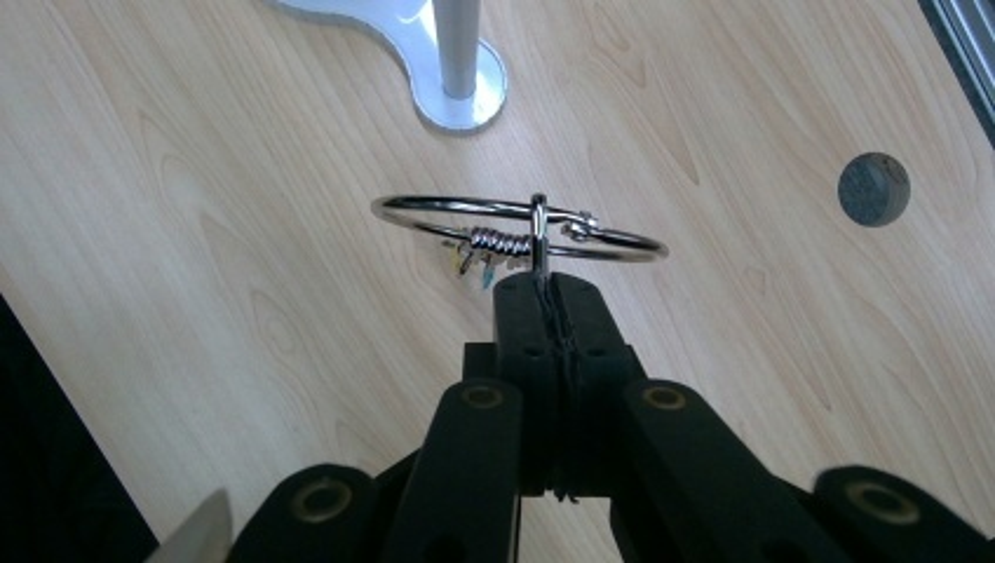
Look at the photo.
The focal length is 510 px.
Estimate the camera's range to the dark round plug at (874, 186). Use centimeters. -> About 34.1 cm
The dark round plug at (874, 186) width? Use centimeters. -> About 5.0 cm
